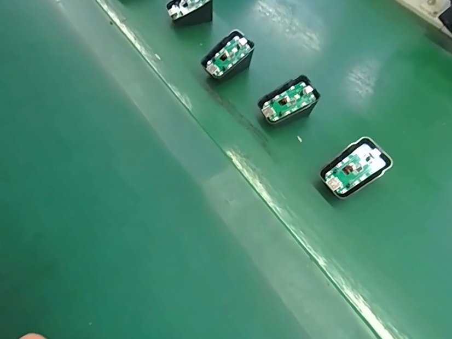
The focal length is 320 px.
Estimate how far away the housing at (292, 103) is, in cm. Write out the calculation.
Endpoints: (264, 119), (315, 88)
Real size ≈ 7.5 cm
Size in pixels = √((315 − 264)² + (119 − 88)²) = 60 px
Depth = focal length × real size ÷ size in pixels = 320 × 7.5 ÷ 60 = 40.0 cm
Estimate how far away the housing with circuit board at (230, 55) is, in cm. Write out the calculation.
Endpoints: (210, 77), (249, 39)
Real size ≈ 7.4 cm
Size in pixels = √((249 − 210)² + (77 − 39)²) = 54 px
Depth = focal length × real size ÷ size in pixels = 320 × 7.4 ÷ 54 = 43.9 cm
